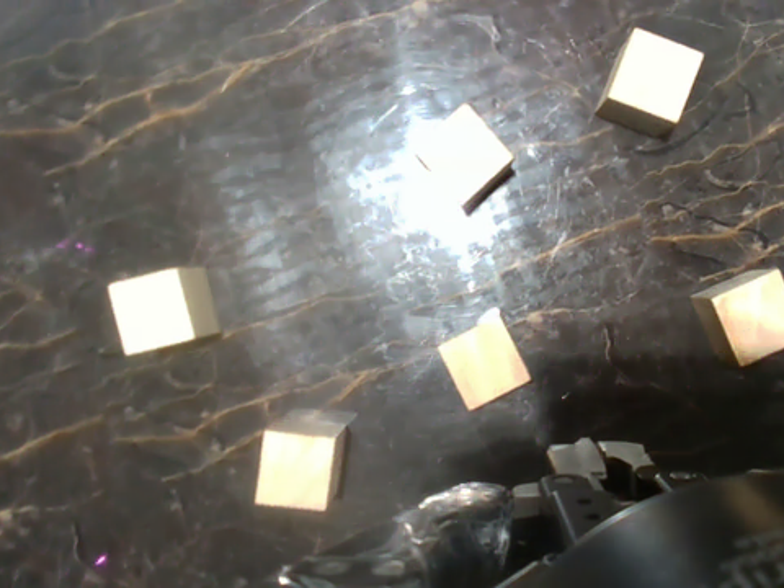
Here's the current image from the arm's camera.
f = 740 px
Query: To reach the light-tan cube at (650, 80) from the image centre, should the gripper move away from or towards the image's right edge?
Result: Towards
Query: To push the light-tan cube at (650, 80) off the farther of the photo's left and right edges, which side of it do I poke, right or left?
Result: Right
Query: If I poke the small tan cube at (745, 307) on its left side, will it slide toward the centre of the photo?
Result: No
